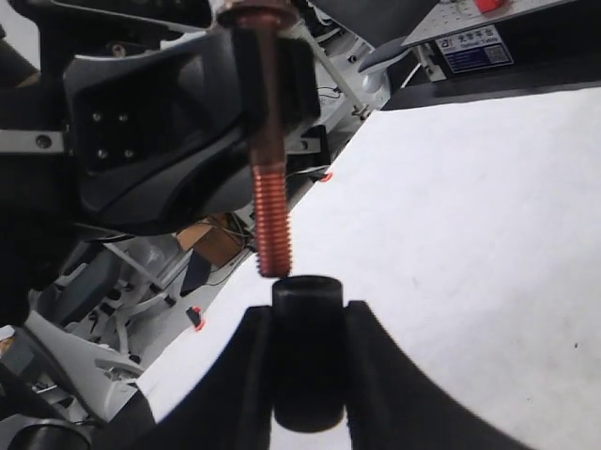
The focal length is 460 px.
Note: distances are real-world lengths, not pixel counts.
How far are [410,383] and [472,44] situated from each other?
604 mm

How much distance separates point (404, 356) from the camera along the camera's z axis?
0.092m

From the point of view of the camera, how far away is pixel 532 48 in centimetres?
55.0

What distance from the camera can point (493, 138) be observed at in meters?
0.497

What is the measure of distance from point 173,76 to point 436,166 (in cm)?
43.8

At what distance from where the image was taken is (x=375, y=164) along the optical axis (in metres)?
0.605

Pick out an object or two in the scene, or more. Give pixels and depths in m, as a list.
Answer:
- black sleeve (307, 352): 0.105 m

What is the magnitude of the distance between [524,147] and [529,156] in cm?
1.6

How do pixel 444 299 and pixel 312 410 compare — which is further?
pixel 444 299

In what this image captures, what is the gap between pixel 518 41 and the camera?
21.88 inches

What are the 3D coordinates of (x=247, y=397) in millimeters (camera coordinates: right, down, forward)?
(-10, 34, 82)

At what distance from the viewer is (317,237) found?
0.569m

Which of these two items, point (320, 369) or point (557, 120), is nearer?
point (320, 369)

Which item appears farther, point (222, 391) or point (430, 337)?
point (430, 337)

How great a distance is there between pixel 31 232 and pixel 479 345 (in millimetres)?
305

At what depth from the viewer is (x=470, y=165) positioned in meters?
0.487

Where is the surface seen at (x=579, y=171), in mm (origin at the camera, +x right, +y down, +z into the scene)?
(236, -29, 397)

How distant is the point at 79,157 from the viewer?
0.492ft
